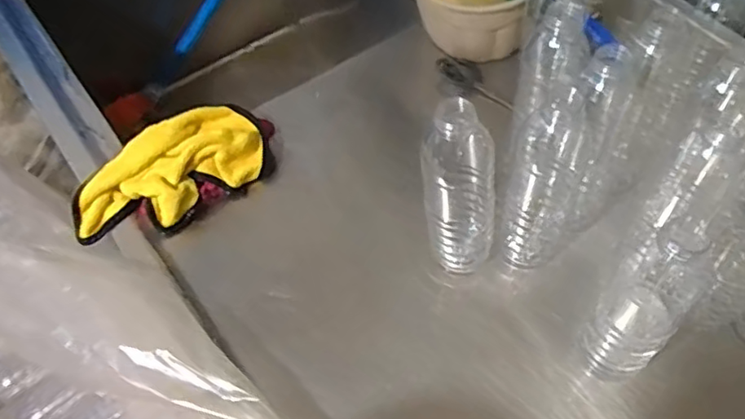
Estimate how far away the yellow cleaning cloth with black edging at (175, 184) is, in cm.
61.9
